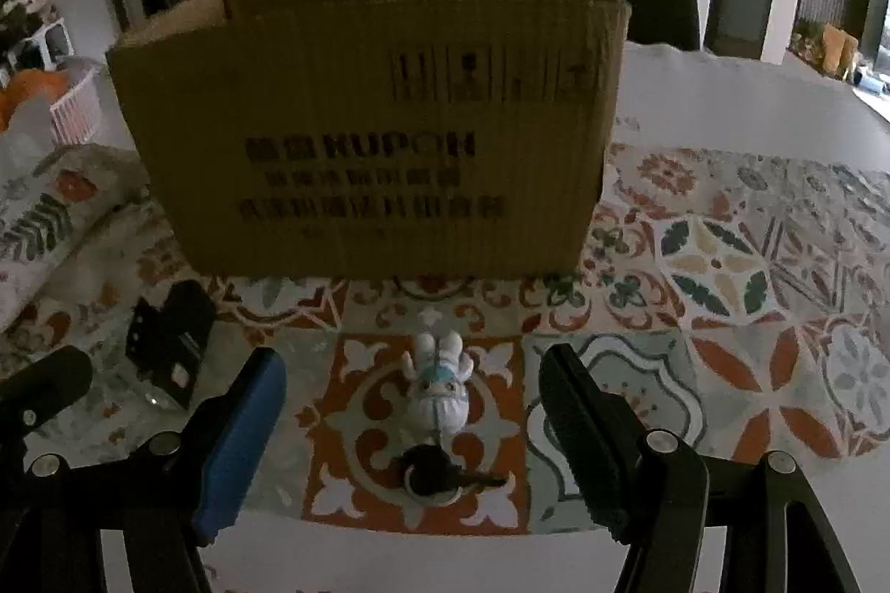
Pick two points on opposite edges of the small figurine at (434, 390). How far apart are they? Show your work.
True size ≈ 2.4 cm
Opposite edges: (409, 390), (467, 390)
Apparent size = 467 − 409 = 58 px
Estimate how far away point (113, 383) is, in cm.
20.3
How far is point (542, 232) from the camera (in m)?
0.214
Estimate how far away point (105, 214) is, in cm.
31.5
